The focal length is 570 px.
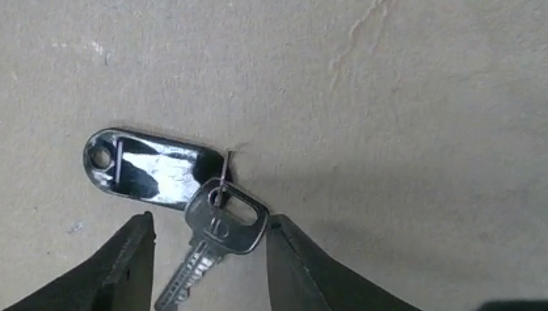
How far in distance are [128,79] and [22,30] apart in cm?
3.9

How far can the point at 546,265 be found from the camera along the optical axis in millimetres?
165

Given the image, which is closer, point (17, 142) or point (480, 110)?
point (480, 110)

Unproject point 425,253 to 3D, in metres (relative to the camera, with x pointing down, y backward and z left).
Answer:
(0.028, -0.170, -0.043)

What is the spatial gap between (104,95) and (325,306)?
0.11 meters

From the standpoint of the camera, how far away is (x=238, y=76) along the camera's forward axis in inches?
6.60

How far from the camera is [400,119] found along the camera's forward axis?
0.535ft

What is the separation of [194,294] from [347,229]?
54mm

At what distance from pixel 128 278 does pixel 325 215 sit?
81 millimetres

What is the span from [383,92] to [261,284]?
7.0 cm

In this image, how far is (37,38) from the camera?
0.17m

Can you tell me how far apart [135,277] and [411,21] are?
0.10 meters

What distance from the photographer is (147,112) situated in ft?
0.57

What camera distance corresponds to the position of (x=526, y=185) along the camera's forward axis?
162 millimetres

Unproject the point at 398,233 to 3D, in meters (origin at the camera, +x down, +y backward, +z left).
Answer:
(0.022, -0.170, -0.035)

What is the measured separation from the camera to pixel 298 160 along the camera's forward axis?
0.17 meters

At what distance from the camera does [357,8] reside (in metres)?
0.16

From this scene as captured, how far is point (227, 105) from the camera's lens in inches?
6.69

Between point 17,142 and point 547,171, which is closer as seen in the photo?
point 547,171

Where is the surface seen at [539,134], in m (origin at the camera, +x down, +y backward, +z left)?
(-0.006, -0.158, -0.070)
